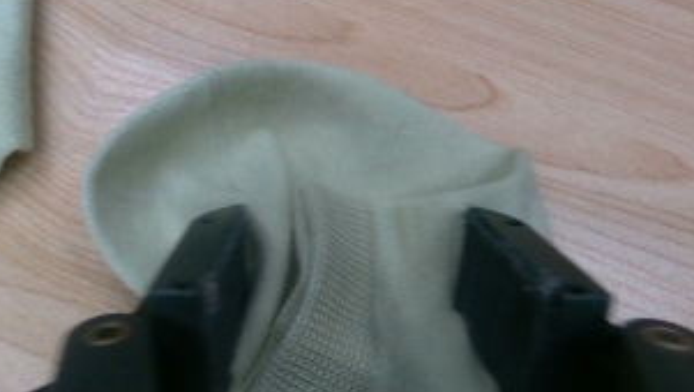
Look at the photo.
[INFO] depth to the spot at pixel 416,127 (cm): 10
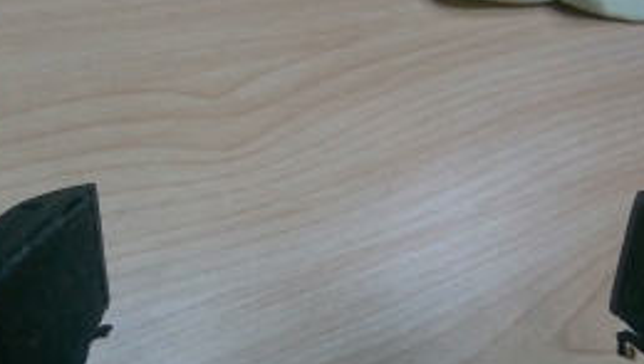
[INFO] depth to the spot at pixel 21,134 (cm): 16
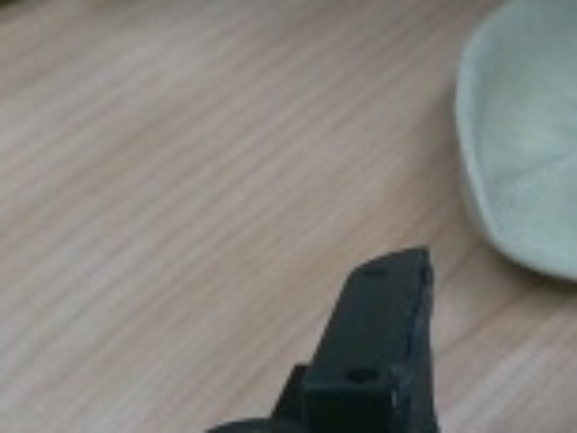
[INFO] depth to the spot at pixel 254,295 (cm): 15
